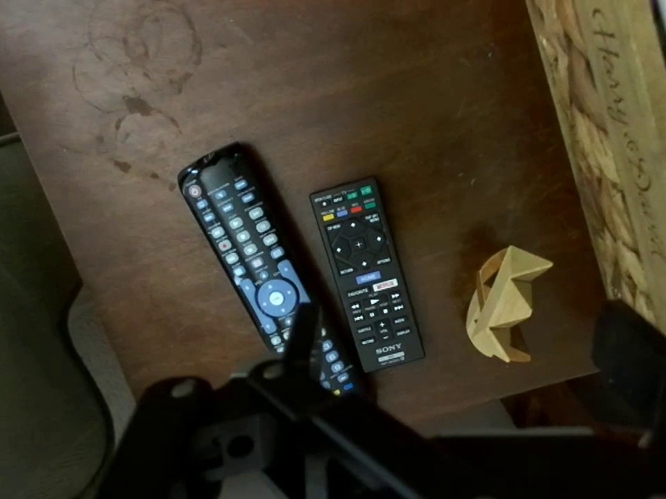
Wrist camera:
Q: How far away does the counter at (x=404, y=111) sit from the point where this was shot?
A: 332 mm
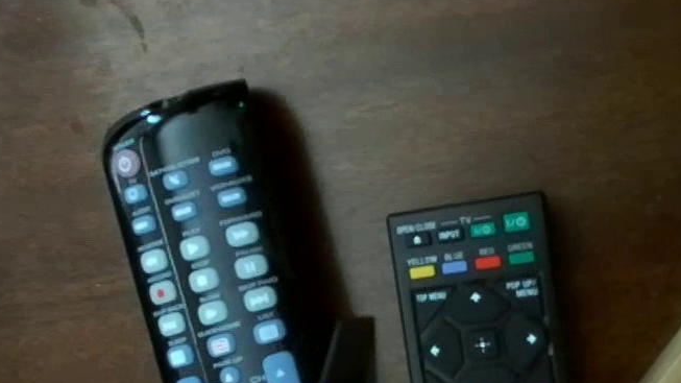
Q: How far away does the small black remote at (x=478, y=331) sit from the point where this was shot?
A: 207 mm
